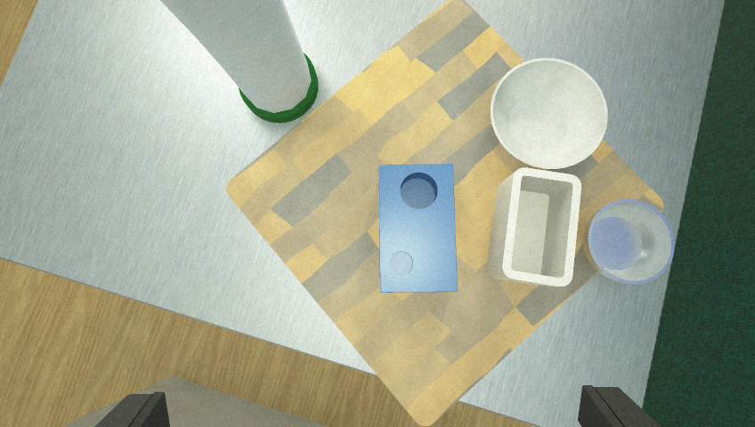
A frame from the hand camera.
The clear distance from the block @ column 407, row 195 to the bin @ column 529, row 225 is 41 millimeters.
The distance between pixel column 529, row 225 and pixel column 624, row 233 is 101 millimeters.
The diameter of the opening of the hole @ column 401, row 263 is 24 millimeters.
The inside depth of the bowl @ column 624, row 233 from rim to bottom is 31 millimeters.
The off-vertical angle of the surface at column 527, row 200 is 90°.
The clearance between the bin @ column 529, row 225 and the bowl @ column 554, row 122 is 10 millimeters.
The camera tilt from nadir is 8°.
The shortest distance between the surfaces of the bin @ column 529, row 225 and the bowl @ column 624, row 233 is 22 millimeters.
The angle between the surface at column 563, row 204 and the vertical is 0°.
